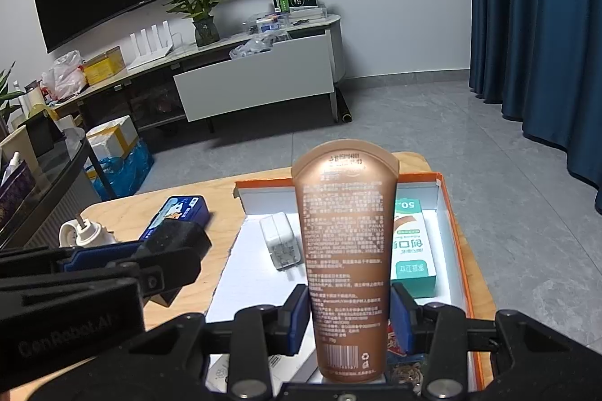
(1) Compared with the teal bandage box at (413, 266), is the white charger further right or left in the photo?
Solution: Left
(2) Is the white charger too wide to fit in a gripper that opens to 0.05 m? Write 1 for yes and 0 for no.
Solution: 0
